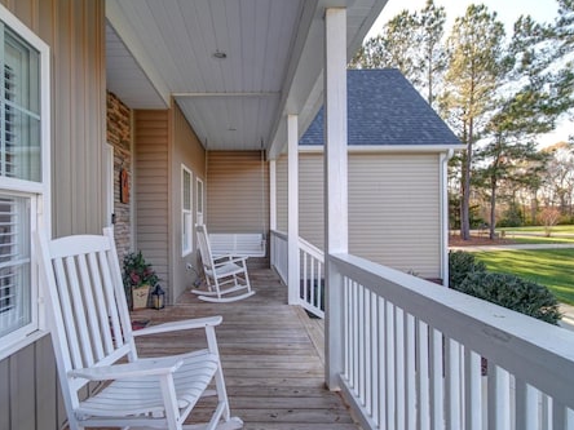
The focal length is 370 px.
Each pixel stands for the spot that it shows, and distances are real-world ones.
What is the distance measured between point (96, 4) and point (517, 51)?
123 inches

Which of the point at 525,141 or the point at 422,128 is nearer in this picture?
the point at 525,141

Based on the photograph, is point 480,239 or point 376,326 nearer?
point 376,326

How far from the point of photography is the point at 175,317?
3945 mm

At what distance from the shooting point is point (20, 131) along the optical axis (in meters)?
1.55

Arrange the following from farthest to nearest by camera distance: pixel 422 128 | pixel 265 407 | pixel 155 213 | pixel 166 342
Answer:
pixel 422 128, pixel 155 213, pixel 166 342, pixel 265 407

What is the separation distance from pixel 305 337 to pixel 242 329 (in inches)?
25.4

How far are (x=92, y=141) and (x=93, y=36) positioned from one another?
0.68m

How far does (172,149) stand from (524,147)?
148 inches

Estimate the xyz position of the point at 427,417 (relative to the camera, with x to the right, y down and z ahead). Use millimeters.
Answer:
(507, 751, 1415)

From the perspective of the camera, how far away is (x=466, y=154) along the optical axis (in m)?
7.67

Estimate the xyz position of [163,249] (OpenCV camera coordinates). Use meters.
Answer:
(-1.60, 0.45, 4.58)

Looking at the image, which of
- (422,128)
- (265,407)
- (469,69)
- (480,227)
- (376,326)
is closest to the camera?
(376,326)

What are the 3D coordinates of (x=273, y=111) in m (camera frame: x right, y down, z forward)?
(-0.23, -1.49, 5.40)

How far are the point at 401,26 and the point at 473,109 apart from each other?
1175cm

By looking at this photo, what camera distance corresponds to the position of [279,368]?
2718mm

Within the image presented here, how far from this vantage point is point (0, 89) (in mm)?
1422

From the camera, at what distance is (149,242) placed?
455 cm

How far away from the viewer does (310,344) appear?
10.7 ft

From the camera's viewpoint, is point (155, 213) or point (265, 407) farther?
point (155, 213)

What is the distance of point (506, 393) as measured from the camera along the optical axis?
975 mm

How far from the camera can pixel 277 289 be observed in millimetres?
5752

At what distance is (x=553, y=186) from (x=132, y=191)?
4164 millimetres
